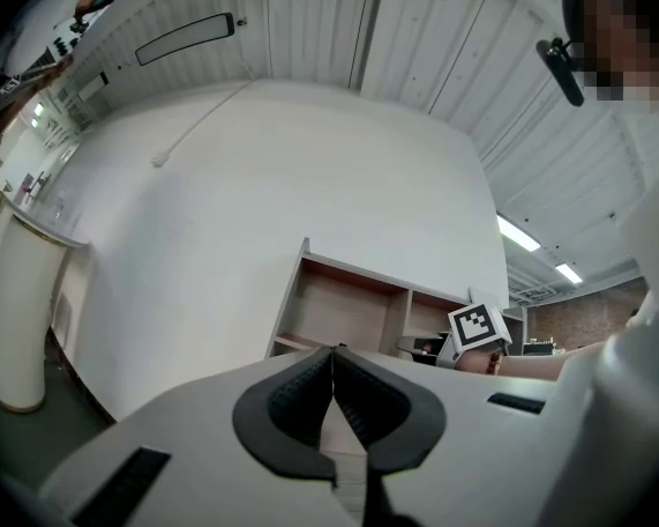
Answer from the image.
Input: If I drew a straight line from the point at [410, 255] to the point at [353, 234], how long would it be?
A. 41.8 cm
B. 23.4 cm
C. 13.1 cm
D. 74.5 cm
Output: B
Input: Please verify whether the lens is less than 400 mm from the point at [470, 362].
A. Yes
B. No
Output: A
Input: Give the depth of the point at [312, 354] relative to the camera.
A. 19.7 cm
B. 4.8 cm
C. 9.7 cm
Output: C
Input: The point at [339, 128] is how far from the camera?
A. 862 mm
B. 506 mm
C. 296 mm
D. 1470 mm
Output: A
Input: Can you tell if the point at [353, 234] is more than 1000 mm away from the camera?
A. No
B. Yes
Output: A
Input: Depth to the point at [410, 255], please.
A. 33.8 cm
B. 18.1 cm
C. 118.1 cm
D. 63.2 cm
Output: D
